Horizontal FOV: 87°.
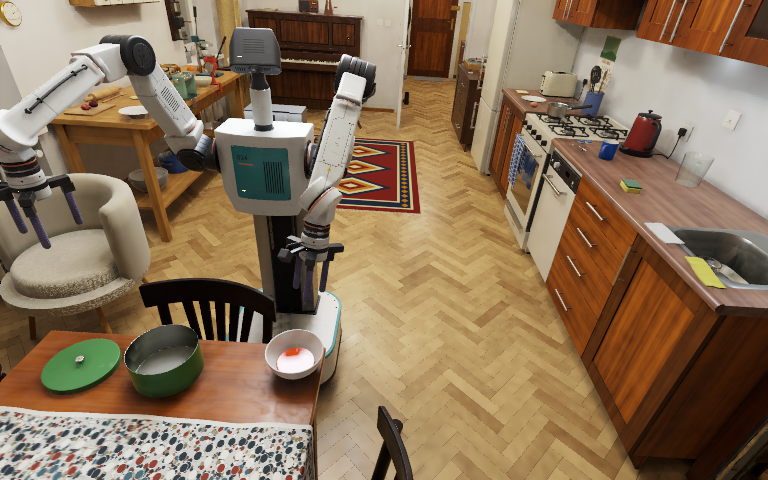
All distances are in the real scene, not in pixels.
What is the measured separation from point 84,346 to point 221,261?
1.700m

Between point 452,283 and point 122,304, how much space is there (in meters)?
1.997

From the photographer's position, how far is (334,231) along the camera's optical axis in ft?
10.396

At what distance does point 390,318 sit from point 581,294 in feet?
3.398

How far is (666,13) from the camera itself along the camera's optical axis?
2004 millimetres

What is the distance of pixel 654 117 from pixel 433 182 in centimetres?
209.4

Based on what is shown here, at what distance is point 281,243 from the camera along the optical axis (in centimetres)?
179.0

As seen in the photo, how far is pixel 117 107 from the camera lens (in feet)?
8.823

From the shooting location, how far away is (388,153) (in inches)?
184.35

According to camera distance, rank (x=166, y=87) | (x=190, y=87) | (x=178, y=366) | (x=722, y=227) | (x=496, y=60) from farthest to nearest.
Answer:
(x=496, y=60), (x=190, y=87), (x=722, y=227), (x=166, y=87), (x=178, y=366)

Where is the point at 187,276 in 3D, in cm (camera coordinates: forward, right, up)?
(260.0, -125.6, -23.3)

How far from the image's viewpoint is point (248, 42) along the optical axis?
1.215 metres

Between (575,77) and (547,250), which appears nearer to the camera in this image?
(547,250)

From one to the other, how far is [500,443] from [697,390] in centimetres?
76.9

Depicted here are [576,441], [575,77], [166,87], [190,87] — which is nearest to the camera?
[166,87]

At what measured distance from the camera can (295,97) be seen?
577.4cm

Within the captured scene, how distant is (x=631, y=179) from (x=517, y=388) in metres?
1.149

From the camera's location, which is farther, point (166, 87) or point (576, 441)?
point (576, 441)

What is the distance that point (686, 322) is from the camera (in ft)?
4.548

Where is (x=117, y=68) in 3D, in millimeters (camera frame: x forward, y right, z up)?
(1068, -700, 450)

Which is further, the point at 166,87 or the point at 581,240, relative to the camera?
the point at 581,240

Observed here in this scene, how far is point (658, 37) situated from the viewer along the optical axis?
2.042 metres

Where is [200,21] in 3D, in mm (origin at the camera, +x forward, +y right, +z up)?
(4660, -2101, 2502)
